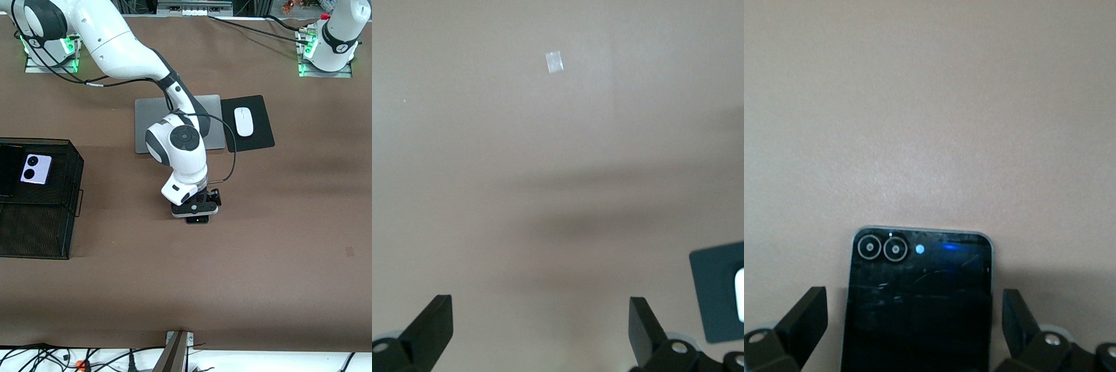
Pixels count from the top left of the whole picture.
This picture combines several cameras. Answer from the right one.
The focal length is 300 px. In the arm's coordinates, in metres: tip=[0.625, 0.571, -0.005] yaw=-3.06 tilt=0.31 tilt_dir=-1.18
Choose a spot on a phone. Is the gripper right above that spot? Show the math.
Phone: pixel (917, 299)
Where the gripper would land: (917, 296)
Gap right in the image ≈ 0.002 m
Gap up in the image ≈ 0.001 m
Image right, in the arm's axes = (cos(yaw), sin(yaw)) = (cos(-3.06), sin(-3.06)) = (-0.997, -0.082)
Image up, in the arm's axes = (-sin(yaw), cos(yaw)) = (0.082, -0.997)
Move = gap right × image right + gap up × image up = 0.002 × (-0.997, -0.082) + 0.001 × (0.082, -0.997) = (-0.002, -0.001) m
New position = tip + move = (0.625, 0.571) + (-0.002, -0.001) = (0.623, 0.570) m
Distance to move = √((-0.002)² + (-0.001)²) = 0.002 m
Lined up (within 0.02 m)? 0.002 < 0.02, so yes
